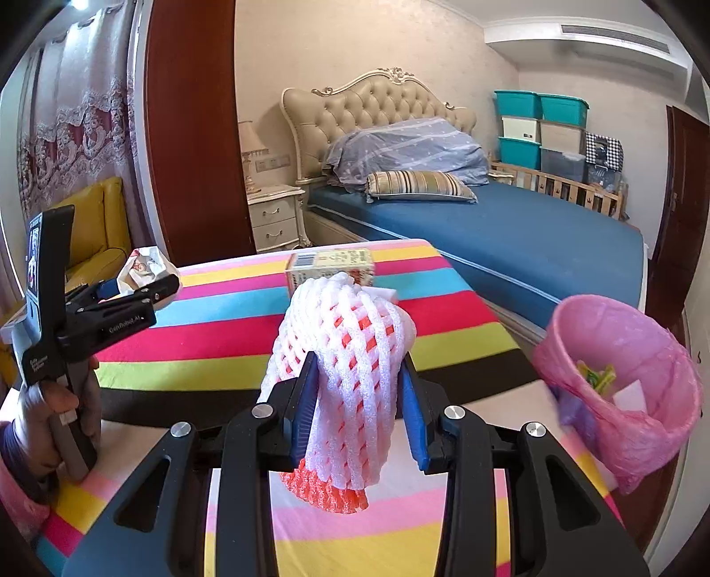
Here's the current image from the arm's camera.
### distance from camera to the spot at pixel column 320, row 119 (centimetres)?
166.7 centimetres

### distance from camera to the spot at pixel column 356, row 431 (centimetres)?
9.7 centimetres

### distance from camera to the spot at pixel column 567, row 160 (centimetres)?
202.2 centimetres

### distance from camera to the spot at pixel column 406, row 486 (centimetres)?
14.3 centimetres

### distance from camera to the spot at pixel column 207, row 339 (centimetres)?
27.6 centimetres

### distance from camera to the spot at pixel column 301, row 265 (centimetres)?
30.3 centimetres

